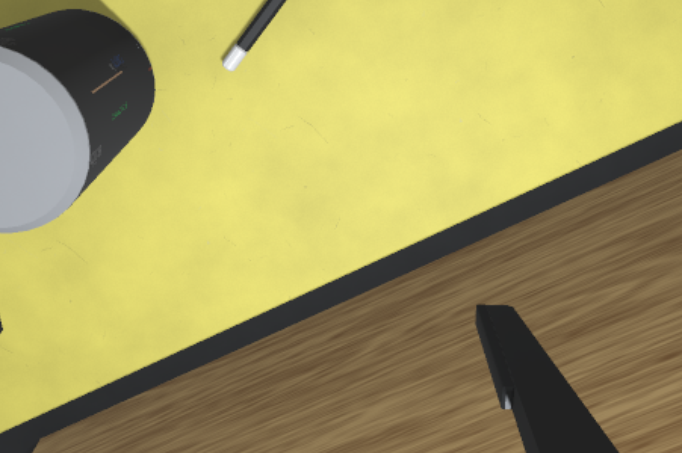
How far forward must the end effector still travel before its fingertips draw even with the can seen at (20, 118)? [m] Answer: 0.112 m
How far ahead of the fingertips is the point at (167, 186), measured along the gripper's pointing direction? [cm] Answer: 22.0 cm
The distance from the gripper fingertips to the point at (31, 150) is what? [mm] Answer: 145 mm
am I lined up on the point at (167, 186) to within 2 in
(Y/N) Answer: N
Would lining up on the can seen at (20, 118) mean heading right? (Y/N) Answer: N
